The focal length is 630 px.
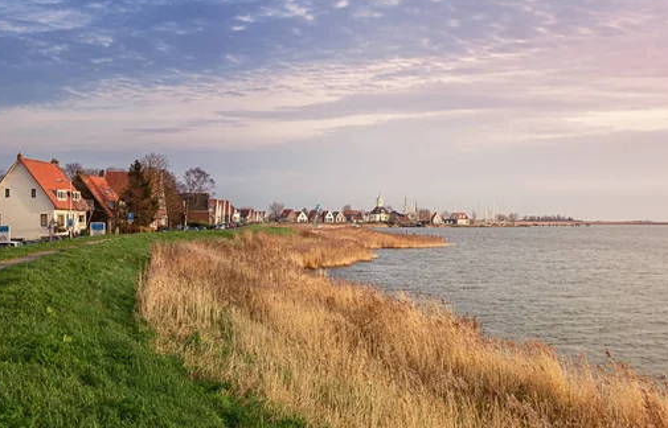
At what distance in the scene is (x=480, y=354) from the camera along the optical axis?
13619mm

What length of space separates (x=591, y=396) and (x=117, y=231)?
5642cm

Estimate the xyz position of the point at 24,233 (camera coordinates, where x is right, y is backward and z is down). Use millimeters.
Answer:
(-28729, -57969, 1786)

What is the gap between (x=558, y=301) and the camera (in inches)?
1102

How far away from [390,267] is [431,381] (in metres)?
33.6

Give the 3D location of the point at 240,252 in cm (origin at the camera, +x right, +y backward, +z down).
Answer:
(-573, -3842, 239)

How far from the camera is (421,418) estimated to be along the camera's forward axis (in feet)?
29.9

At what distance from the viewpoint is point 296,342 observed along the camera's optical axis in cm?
1351

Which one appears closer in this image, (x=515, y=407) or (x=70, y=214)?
(x=515, y=407)

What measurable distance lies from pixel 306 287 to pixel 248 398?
518 inches

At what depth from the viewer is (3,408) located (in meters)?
6.47

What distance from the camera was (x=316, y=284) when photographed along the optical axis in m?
22.7

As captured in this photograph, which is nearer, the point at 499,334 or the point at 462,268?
the point at 499,334

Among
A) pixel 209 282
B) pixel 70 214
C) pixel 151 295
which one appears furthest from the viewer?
pixel 70 214

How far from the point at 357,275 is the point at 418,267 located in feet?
24.1

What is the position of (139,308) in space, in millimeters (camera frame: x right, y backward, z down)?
(-4736, -15268, 2305)

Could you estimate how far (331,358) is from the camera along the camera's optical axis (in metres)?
11.9

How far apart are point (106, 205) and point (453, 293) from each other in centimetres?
4990

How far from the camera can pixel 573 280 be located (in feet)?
121

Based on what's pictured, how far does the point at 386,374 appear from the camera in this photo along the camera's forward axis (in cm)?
1164

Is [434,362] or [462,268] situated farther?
[462,268]

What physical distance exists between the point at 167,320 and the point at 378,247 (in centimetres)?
5890

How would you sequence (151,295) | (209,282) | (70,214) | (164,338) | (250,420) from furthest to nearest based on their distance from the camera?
(70,214)
(209,282)
(151,295)
(164,338)
(250,420)
